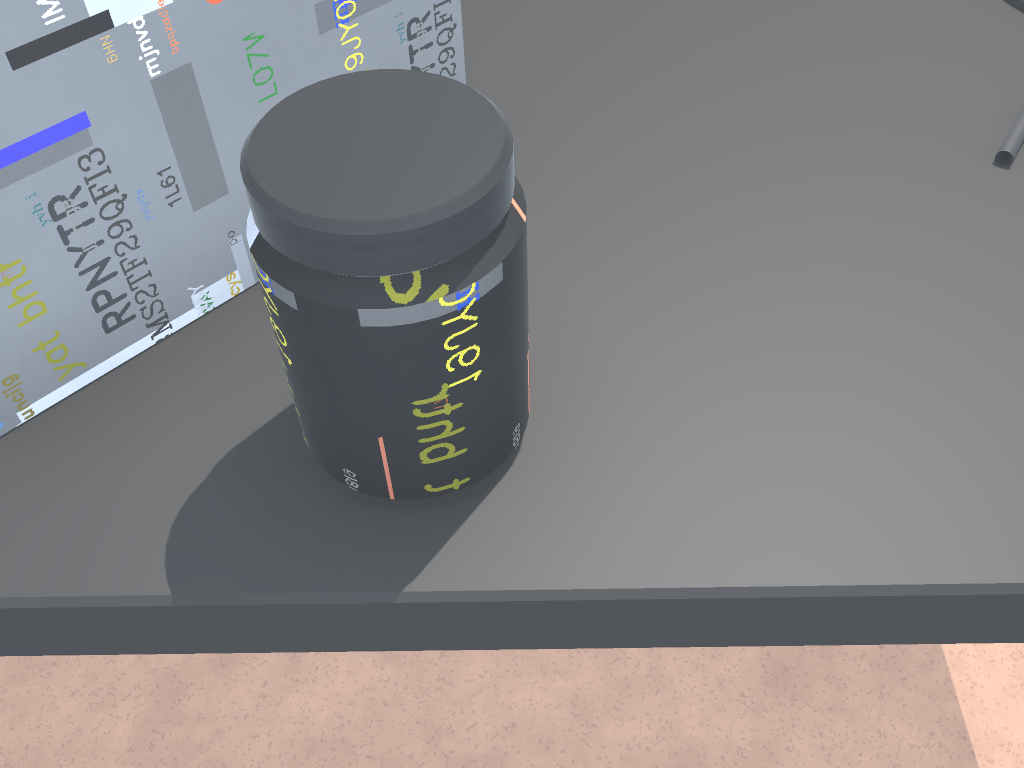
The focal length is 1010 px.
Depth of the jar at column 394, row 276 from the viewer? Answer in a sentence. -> In this image, the depth of the jar at column 394, row 276 is roughly 0.212 m.
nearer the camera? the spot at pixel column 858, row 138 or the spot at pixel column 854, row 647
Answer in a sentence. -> Of the two, the spot at pixel column 858, row 138 and the spot at pixel column 854, row 647, the one nearest the camera is the spot at pixel column 858, row 138.
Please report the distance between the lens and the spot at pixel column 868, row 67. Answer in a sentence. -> The spot at pixel column 868, row 67 is at a depth of 0.405 m.
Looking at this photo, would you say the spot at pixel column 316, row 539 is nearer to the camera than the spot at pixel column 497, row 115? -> No.
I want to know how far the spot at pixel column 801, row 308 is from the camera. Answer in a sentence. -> The distance between the lens and the spot at pixel column 801, row 308 is 0.316 m.
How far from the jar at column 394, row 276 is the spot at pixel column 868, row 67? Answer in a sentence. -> The spot at pixel column 868, row 67 and the jar at column 394, row 276 are 0.275 m apart.
